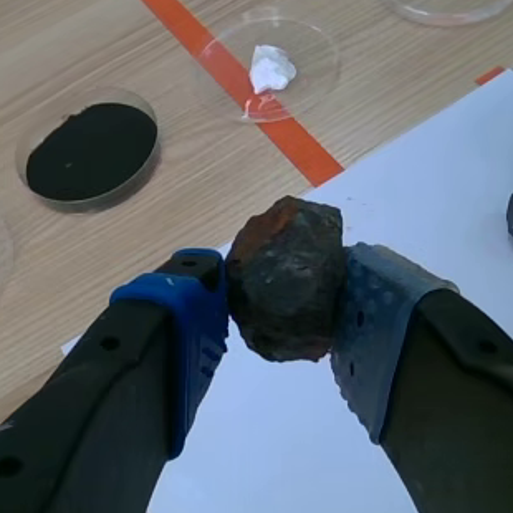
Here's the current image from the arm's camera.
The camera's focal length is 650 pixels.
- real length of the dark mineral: 3.4 centimetres
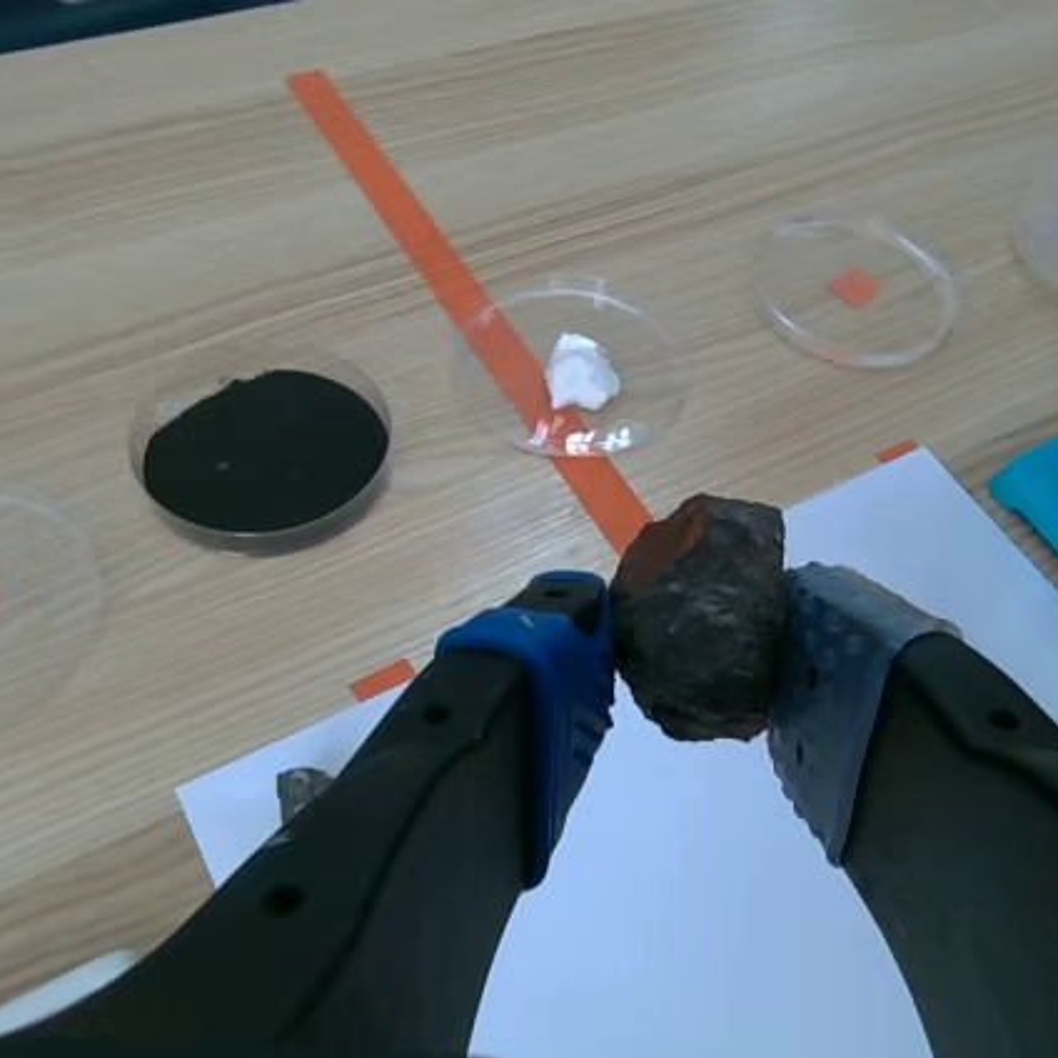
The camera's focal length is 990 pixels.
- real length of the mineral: 3.4 centimetres
